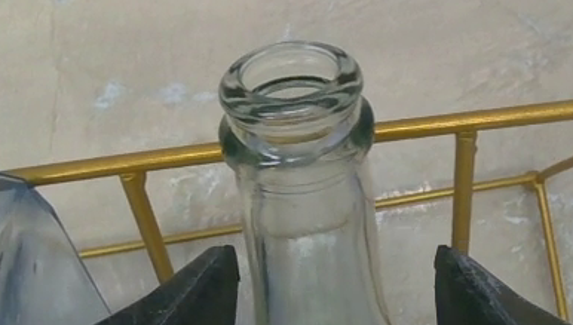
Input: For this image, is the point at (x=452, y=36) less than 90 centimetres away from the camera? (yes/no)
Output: Yes.
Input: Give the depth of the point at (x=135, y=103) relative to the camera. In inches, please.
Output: 14.9 inches.
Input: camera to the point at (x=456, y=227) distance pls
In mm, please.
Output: 178 millimetres.
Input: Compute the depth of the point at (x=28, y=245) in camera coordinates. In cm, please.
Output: 15.4 centimetres.
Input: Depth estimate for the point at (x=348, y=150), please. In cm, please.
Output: 12.0 centimetres.
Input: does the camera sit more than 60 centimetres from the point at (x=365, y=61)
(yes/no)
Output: No.
